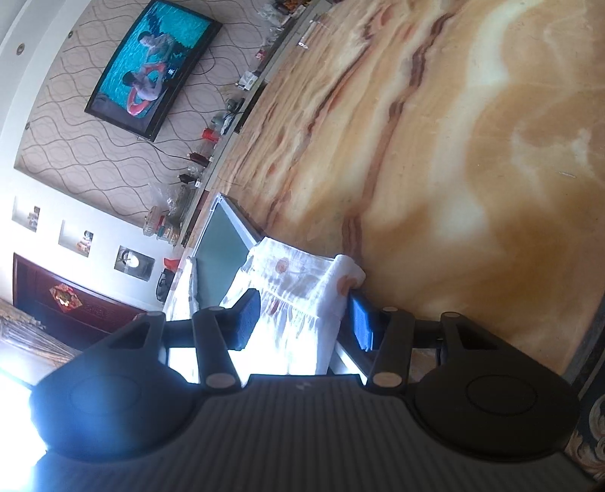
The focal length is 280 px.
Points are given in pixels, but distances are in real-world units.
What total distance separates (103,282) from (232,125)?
182.7cm

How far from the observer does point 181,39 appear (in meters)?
1.629

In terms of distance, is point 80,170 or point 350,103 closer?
point 350,103

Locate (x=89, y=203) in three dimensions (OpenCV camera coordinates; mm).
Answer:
(-1856, -253, 1907)

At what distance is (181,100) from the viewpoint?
6.288ft

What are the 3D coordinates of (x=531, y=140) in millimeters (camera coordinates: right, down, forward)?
(124, -51, 112)

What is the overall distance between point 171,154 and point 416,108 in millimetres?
2241

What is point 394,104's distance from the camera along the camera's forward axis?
23.5 centimetres

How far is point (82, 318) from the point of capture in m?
2.319

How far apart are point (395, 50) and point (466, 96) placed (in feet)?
0.517

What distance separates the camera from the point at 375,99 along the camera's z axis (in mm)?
266

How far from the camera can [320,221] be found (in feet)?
0.875

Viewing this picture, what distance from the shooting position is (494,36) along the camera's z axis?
5.75 inches

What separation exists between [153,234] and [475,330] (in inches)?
95.28

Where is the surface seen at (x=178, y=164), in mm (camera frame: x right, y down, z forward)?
(-1029, -558, 2090)

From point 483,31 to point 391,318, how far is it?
0.244 meters

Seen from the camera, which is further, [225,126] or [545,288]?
[225,126]

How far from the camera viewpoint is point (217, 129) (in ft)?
6.632

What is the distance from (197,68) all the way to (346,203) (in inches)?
88.73

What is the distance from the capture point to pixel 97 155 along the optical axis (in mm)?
1807

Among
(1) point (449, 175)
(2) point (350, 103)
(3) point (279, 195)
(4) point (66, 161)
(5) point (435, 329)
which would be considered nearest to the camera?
(5) point (435, 329)

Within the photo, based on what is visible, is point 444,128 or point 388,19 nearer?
point 444,128

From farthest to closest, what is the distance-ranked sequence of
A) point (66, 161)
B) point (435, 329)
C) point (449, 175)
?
point (66, 161)
point (449, 175)
point (435, 329)
